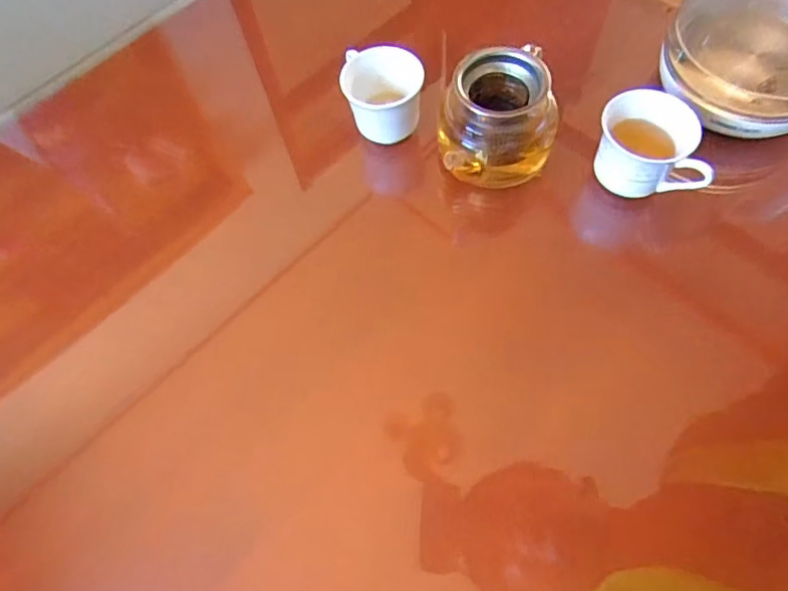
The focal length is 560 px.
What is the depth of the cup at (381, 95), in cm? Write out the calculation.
Edge pixels: (382, 44), (383, 145)
True span: about 9.2 cm
Apparent span = sqrt((383 - 382)^2 + (145 - 44)^2) = 101 px
Depth = focal length * true span / apparent span = 560 * 9.2 / 101 = 51.0 cm
